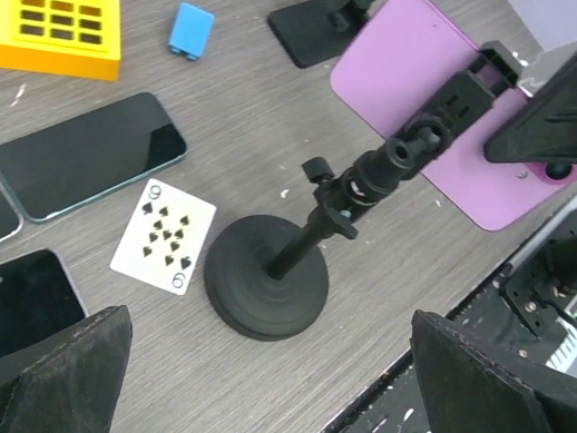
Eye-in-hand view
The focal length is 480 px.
Input: If the camera had to face the phone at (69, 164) squarely, which way would it rotate, right or left?
Output: Left
Input: Shifting the phone which way, right or left in the camera view, would widen the horizontal gap between it and the blue brick at (193, 20)?
Output: Left
Input: Suppose the blue brick at (193, 20) gets nudged to the left in the picture; would it end up more centred?
Output: No
Input: Which is nearer to bumping into the bottom border of the picture: the phone or the blue brick at (193, 20)?
Output: The phone
